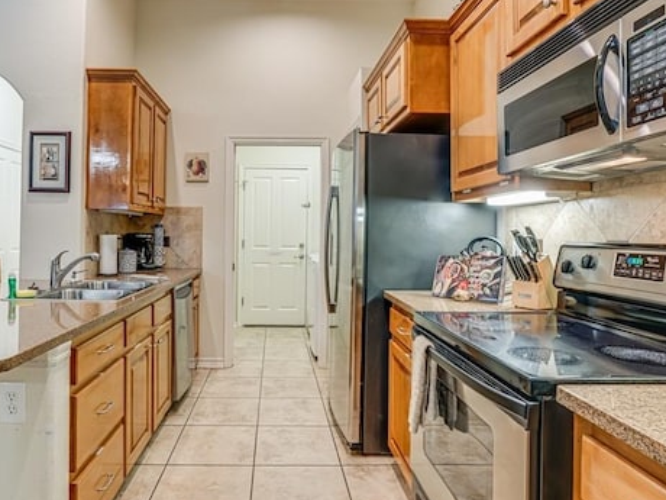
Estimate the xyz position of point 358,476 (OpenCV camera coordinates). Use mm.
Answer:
(117, 1118, 2494)

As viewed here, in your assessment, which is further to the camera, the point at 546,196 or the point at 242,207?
the point at 242,207

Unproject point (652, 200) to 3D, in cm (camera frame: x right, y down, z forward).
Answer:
(100, -16, 164)

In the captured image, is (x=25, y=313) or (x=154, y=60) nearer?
(x=25, y=313)

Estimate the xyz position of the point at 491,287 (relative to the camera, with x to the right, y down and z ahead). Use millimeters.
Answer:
(713, 169, 2323)

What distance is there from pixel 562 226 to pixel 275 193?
4.39 metres

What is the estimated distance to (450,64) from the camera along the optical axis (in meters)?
2.51

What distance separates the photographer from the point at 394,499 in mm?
2303

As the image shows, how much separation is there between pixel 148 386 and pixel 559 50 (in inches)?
93.8

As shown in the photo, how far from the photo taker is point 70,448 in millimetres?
1584

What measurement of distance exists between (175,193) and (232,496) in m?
2.72

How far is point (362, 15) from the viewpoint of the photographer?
4.36 m

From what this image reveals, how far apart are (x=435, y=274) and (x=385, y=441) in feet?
3.03

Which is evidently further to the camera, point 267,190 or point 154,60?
point 267,190

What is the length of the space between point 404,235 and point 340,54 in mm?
2433

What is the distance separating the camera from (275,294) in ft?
20.5

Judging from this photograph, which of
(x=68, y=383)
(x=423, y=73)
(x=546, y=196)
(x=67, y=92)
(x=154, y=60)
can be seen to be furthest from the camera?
(x=154, y=60)

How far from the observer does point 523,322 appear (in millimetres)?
1797

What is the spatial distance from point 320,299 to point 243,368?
0.93 meters

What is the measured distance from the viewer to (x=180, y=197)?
4.23 m

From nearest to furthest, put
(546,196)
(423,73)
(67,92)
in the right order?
(546,196), (423,73), (67,92)

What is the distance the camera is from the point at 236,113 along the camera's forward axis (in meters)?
4.26

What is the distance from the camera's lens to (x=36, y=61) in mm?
3048
